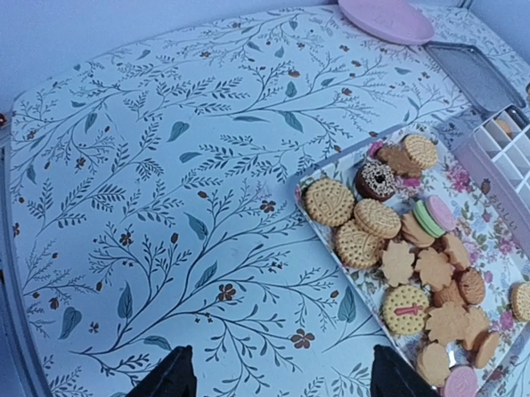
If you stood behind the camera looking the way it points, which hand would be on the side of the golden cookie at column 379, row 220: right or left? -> Right.
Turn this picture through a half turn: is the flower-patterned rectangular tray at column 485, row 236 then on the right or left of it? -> Left.
